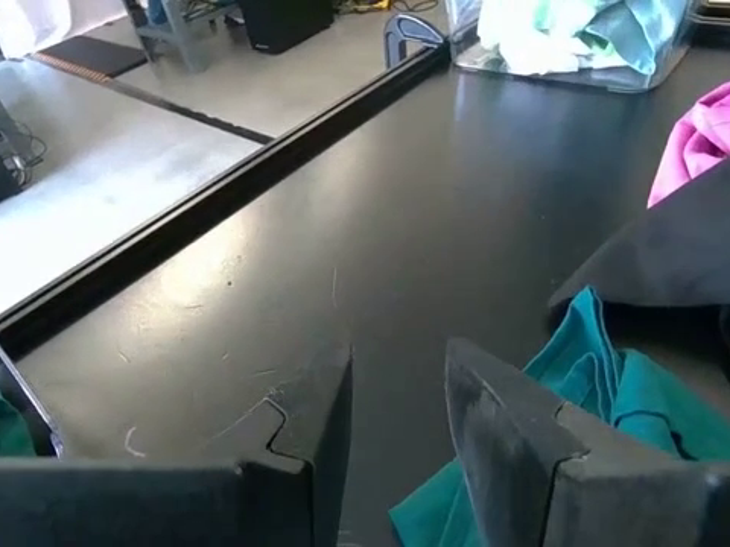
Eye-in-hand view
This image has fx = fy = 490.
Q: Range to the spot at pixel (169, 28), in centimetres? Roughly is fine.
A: 356 cm
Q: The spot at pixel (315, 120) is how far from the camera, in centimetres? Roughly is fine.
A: 53 cm
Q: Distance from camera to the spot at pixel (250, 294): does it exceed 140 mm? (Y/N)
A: Y
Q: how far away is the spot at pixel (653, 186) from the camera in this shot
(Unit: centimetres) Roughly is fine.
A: 35 cm
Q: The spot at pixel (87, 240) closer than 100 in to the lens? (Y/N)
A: Y
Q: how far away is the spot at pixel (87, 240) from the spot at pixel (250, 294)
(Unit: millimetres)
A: 2014 mm
